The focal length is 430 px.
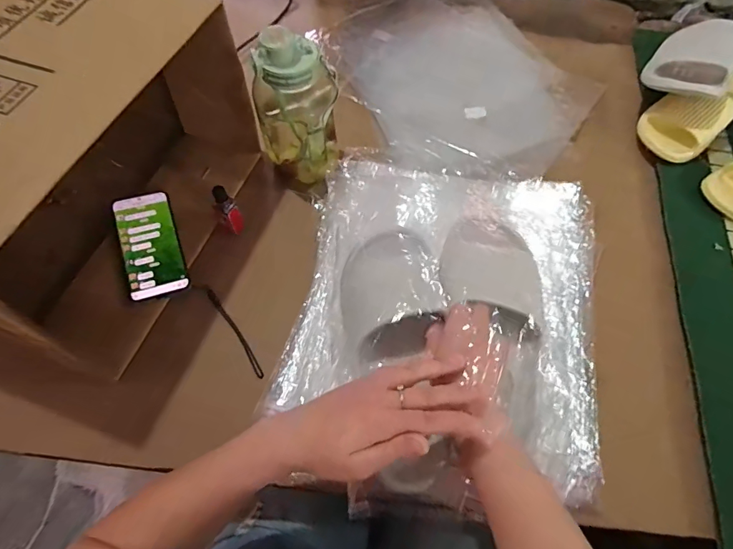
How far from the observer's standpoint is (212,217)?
2.068 ft

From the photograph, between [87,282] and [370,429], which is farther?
[87,282]

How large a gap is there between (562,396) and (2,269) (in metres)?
0.67

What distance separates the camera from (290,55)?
1.688ft

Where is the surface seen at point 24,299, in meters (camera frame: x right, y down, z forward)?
(-0.454, 0.034, 0.576)

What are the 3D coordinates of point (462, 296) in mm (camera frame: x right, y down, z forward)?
(93, 21, 423)

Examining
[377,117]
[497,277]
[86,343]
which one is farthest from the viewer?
[377,117]

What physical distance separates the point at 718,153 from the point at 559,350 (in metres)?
0.47

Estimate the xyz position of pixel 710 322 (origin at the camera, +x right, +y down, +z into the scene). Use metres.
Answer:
(0.450, 0.063, 0.568)

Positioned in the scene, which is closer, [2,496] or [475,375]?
[475,375]

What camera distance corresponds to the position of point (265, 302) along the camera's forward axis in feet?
2.05

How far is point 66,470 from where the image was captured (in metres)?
1.06

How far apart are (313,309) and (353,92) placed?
1.394 ft

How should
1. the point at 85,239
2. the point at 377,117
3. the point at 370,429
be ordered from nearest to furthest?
1. the point at 370,429
2. the point at 85,239
3. the point at 377,117

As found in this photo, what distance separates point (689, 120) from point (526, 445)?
56.6 cm

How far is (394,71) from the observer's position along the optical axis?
790 millimetres

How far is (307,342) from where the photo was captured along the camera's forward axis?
20.05 inches

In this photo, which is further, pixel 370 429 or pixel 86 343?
pixel 86 343

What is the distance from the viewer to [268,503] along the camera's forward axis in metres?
0.58

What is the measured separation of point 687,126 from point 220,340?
0.75 meters

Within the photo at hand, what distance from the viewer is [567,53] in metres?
0.80

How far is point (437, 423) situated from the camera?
340 millimetres

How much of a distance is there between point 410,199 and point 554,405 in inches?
12.18
